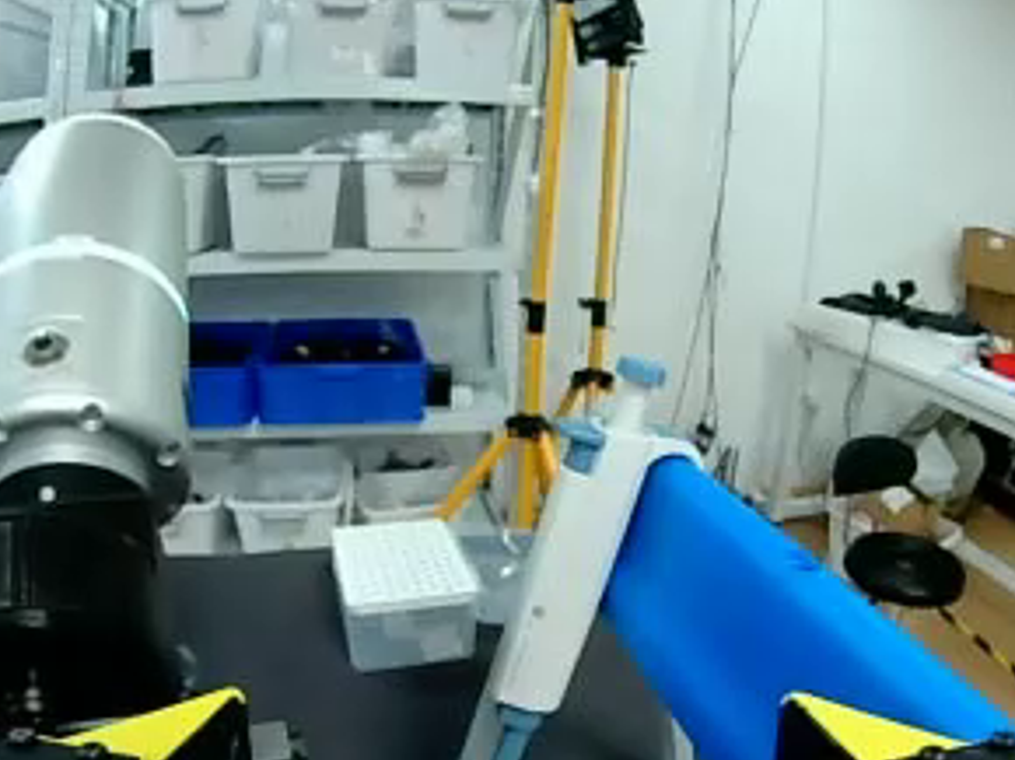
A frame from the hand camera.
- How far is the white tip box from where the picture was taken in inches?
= 21.9
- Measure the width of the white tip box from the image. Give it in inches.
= 4.3
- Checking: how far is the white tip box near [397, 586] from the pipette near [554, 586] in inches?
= 12.2
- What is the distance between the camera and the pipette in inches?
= 10.7
